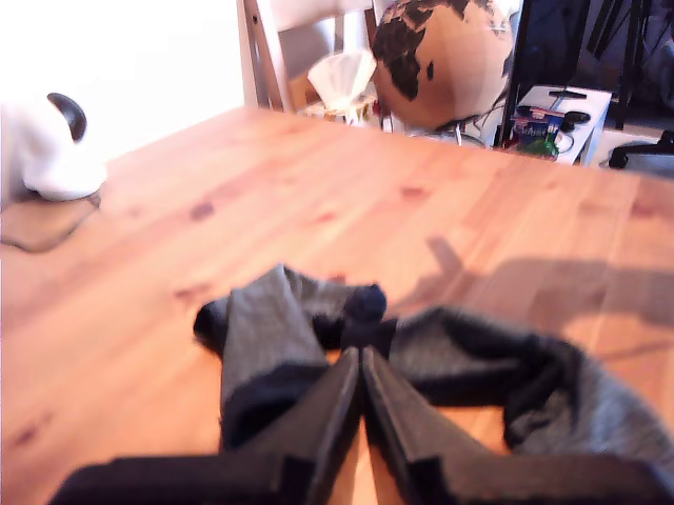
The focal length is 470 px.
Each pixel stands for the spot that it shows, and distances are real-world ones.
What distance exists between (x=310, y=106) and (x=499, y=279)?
0.58 m

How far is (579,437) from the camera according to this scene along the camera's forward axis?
9.69 inches

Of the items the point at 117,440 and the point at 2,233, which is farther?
the point at 2,233

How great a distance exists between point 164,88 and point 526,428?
65.0cm

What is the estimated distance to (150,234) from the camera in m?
0.48

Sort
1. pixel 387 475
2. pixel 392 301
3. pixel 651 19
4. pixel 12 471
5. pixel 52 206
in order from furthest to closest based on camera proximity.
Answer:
1. pixel 651 19
2. pixel 52 206
3. pixel 392 301
4. pixel 12 471
5. pixel 387 475

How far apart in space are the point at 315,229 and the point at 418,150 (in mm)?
230

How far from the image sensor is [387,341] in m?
0.31

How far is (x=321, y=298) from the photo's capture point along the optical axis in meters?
0.37

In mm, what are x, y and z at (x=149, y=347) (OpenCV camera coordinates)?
(-146, 63, 349)

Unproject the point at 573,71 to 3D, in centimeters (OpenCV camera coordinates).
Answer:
(129.2, -110.2, 275.5)

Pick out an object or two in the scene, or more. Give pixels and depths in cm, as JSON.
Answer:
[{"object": "socks", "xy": [270, 341], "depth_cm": 31.7}]

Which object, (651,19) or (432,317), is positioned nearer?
(432,317)

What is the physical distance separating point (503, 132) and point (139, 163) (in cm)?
86.3

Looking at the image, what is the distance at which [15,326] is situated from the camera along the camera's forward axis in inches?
14.72

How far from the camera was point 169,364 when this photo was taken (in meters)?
0.34

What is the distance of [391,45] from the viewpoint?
0.80 metres

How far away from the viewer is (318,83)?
0.86 meters
